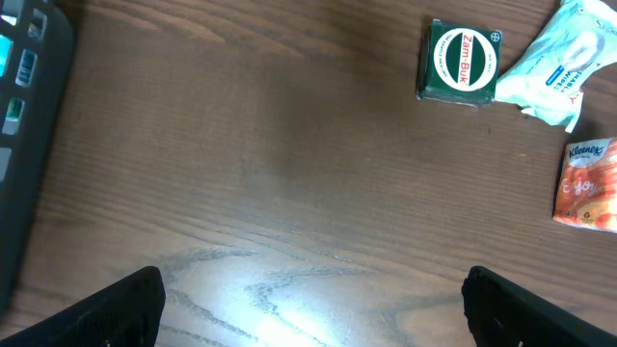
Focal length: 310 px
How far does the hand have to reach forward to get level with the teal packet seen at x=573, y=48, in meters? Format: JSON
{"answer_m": 0.214}
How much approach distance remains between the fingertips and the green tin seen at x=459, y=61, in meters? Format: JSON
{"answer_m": 0.210}
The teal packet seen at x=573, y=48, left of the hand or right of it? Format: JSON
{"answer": "right"}
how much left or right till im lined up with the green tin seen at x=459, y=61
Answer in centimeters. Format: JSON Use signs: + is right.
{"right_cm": 12.6}
